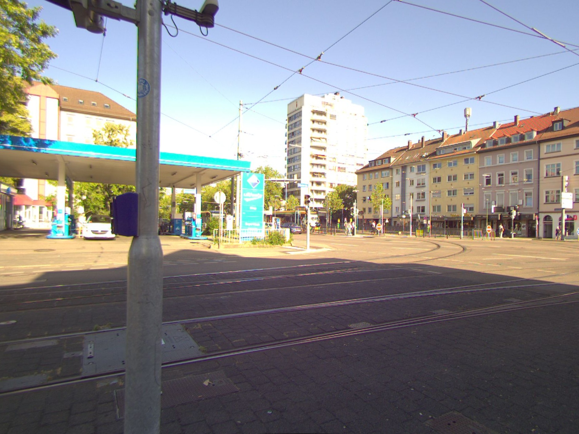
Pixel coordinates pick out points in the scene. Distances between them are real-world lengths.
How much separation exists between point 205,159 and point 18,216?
1517 inches

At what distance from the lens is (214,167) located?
24486 millimetres

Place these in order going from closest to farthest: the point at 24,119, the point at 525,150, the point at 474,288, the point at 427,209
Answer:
the point at 474,288, the point at 24,119, the point at 525,150, the point at 427,209

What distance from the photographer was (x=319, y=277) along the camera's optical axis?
28.1 feet

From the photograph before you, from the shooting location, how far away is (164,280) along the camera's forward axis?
7.88m

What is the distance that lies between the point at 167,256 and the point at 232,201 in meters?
19.9

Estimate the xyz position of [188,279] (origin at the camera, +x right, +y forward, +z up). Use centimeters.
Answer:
(-230, 824, -138)

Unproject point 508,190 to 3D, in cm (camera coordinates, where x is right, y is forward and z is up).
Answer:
(3618, 5763, 416)

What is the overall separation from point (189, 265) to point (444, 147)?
68475 mm

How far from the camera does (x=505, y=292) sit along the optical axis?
685 centimetres

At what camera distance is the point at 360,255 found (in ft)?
46.6

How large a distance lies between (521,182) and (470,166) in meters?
9.61

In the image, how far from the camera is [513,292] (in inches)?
273

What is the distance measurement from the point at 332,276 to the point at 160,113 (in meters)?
7.32

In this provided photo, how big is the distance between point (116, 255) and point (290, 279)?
29.2 ft

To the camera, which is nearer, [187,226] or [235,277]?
[235,277]

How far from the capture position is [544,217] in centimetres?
5416

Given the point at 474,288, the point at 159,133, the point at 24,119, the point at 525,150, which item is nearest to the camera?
the point at 159,133

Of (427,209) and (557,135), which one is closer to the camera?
(557,135)

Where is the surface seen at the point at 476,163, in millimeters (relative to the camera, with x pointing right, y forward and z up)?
(33386, 62653, 9196)

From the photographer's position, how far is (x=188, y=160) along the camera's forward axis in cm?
2245

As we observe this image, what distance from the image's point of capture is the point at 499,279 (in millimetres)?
8547

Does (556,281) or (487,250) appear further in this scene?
(487,250)
